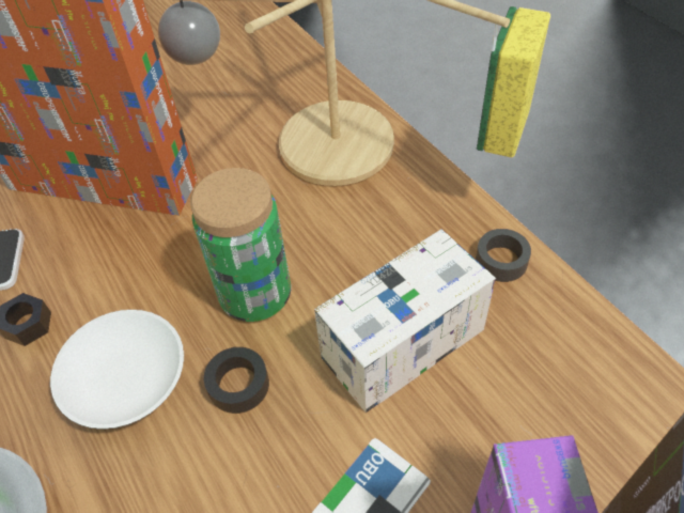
further back: the jar seen at (x=242, y=243) or the ball seen at (x=188, y=33): The ball
estimated 3D distance, the box seen at (x=403, y=319) to the jar seen at (x=242, y=243): 13.3 centimeters
the box seen at (x=403, y=319) range from camera: 50.8 centimeters
point (x=32, y=322) depth (from camera): 58.9 centimeters
viewer distance to point (x=469, y=294): 51.9 centimeters
point (x=311, y=371)-to-point (x=401, y=11) depth gap: 151.7 centimeters
camera depth of point (x=518, y=249): 62.6 centimeters
